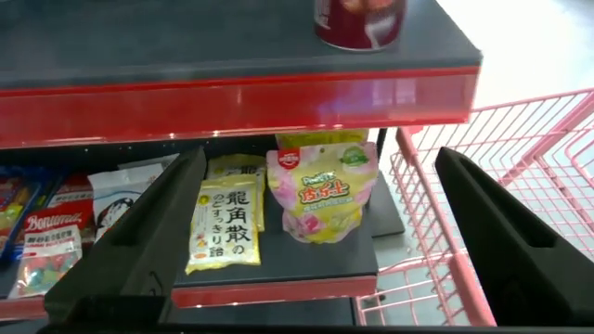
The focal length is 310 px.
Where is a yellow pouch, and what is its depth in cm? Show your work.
Location: (324, 189)
Edges: (273, 194), (371, 190)
Apparent size = √((371 − 273)² + (194 − 190)²) = 98 px
True size ≈ 15.6 cm
Depth = focal length × true size ÷ apparent size = 310 × 15.6 ÷ 98 = 49.3 cm
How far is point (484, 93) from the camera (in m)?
1.739
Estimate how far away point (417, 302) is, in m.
0.948
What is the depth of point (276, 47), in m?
0.213
